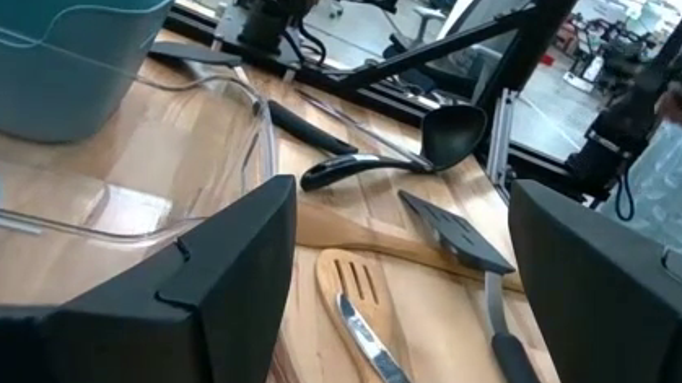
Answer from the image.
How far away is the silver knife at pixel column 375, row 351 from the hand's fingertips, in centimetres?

24.5 centimetres

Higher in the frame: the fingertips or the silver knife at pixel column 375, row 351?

the fingertips

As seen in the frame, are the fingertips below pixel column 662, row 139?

yes

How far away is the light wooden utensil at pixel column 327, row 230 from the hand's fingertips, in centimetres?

32.2 centimetres

